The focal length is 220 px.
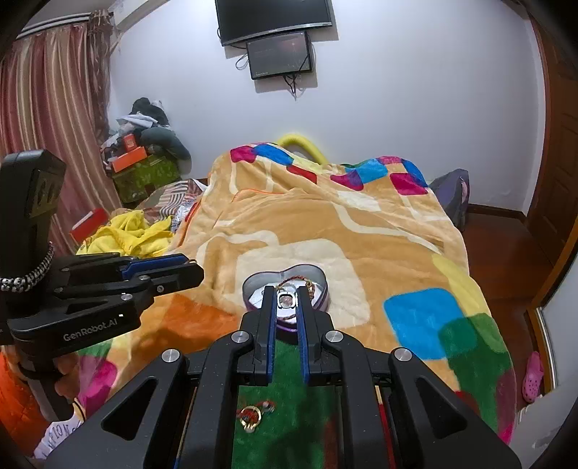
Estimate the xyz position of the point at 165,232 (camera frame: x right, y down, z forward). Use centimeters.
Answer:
(-35.1, -2.1, 61.3)

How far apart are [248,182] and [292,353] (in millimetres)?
547

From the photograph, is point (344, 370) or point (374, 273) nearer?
point (344, 370)

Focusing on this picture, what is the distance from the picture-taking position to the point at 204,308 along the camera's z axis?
10.37 inches

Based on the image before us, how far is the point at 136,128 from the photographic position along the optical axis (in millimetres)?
1289

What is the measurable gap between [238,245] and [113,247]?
488 mm

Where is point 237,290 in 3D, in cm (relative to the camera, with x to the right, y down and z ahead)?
(-6.2, 7.1, 30.0)

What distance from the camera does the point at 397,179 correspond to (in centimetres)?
63.7

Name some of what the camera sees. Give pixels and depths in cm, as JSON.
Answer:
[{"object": "purple heart-shaped tin", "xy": [313, 276], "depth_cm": 26.9}]

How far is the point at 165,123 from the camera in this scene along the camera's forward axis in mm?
1505

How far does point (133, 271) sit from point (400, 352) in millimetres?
176

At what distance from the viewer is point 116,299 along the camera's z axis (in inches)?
3.52

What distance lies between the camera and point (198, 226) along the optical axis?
1.974ft

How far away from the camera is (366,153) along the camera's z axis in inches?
53.39

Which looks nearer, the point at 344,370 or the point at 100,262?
the point at 344,370

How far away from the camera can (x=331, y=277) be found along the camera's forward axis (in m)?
0.294

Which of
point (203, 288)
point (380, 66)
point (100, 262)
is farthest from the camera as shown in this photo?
point (380, 66)

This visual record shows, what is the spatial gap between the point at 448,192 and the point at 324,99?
3.198 ft
